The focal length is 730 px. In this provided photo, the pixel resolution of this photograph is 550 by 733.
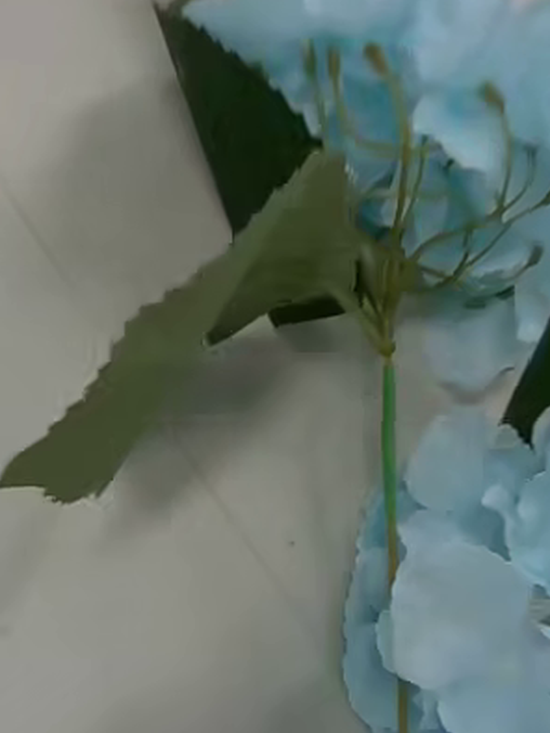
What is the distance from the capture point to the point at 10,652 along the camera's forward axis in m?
0.170

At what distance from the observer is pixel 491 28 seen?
0.194m

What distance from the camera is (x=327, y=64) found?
0.648 ft

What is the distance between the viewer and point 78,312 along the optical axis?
20.1 cm

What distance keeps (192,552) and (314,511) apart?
0.042 m

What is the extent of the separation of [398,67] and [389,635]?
149 mm

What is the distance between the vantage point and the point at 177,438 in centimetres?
20.5

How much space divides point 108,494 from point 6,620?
0.039 meters

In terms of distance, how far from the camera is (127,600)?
0.186 m

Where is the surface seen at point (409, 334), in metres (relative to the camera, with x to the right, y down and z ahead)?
(0.048, -0.011, 0.258)

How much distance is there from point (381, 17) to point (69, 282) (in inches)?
4.18

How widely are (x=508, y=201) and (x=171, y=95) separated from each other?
0.108 meters

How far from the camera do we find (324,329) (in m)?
0.241

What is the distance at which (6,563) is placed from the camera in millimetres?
175

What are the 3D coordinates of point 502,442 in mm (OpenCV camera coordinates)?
(69, 23, 218)

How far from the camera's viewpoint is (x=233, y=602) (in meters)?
0.200

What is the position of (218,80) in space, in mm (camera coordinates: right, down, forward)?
(-15, -77, 204)

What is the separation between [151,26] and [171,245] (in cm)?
7.3

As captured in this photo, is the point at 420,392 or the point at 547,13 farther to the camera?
the point at 420,392

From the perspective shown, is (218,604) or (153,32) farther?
(153,32)
